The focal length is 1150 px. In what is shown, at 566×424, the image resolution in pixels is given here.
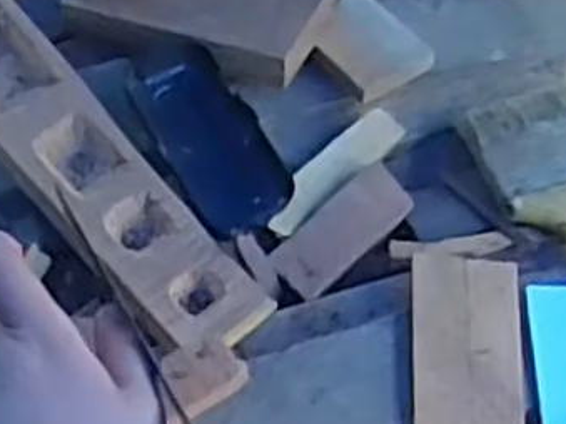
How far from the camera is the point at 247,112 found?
62.0 cm

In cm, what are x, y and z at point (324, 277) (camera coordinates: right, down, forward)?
(2.1, 3.4, 60.0)

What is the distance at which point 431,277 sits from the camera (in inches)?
22.96

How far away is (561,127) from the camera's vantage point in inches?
25.38

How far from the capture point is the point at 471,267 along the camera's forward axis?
59.2 cm

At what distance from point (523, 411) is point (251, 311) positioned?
0.137 meters

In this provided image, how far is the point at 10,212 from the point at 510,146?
268 mm

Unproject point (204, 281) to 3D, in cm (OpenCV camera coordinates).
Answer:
(-3.8, 3.4, 56.4)

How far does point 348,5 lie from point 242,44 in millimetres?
83

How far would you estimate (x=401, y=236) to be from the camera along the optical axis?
2.063ft

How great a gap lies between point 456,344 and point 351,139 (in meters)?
0.132

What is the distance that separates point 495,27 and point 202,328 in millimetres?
279

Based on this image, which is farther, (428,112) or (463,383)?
(428,112)

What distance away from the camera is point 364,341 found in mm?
572

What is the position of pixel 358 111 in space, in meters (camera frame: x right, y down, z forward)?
(0.040, -0.055, 0.646)

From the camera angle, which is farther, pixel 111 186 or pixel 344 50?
pixel 344 50

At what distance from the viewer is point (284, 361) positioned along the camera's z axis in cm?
56.2

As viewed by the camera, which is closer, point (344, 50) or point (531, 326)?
point (531, 326)

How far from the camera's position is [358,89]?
25.30 inches

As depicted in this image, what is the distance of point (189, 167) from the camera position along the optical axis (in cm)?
61.2

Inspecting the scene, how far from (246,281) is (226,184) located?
67 mm
